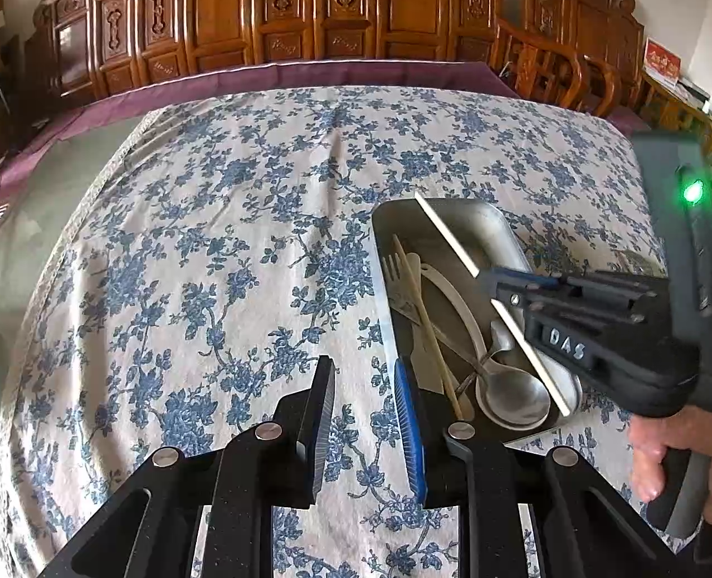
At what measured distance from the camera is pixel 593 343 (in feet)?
0.338

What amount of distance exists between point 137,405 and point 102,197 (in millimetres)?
330

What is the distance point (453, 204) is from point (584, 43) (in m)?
1.451

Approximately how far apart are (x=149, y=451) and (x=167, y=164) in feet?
1.275

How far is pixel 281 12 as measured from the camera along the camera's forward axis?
89.2cm

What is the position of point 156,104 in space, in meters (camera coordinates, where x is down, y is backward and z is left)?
(-0.578, -0.835, 0.639)

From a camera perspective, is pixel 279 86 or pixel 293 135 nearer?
pixel 293 135

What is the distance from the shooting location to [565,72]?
0.669 metres

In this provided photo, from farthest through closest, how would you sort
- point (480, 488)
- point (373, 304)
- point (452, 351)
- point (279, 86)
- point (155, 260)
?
1. point (279, 86)
2. point (155, 260)
3. point (373, 304)
4. point (452, 351)
5. point (480, 488)

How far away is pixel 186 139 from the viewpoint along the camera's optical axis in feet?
1.509

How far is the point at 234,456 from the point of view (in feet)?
0.232

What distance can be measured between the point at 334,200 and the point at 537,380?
27.1cm

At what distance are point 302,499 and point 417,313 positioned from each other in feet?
0.677

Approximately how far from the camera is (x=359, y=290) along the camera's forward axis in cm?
29.8

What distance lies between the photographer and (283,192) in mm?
376

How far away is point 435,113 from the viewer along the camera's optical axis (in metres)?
0.510

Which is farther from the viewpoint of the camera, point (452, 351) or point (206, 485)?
point (452, 351)

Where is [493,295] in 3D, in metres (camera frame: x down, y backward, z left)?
(0.004, -0.202, -0.086)

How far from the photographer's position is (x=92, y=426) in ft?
0.680

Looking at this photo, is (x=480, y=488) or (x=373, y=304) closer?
(x=480, y=488)

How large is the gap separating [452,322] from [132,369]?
0.894 ft

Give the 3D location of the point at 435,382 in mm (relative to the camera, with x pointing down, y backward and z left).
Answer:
(66, -232, -56)

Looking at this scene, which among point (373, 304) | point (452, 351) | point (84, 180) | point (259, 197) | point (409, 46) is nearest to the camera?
point (452, 351)
